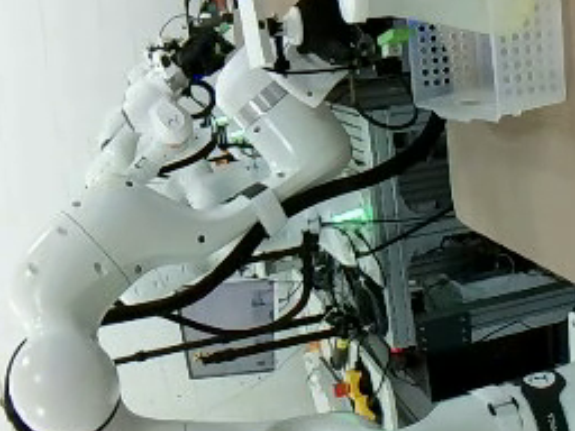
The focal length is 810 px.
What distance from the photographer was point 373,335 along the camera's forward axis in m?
2.047

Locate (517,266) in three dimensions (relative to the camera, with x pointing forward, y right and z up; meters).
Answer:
(2.188, 0.633, -0.138)

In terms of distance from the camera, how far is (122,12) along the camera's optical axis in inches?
174.63

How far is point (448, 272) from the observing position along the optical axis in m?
2.218

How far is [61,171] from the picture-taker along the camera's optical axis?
4.507 m

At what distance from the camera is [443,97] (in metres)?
0.828

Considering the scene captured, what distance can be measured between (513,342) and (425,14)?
188.3 centimetres

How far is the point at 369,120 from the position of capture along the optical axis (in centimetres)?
185.3

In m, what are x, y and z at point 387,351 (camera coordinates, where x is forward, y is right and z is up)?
(1.948, 0.238, -0.329)

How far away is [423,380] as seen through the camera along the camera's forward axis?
7.517ft

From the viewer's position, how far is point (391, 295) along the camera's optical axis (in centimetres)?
185.2

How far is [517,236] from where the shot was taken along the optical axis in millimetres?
825

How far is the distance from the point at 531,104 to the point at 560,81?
3.8cm

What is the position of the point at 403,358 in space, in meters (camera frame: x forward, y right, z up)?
(1.962, 0.279, -0.349)

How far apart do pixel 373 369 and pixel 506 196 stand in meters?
1.227
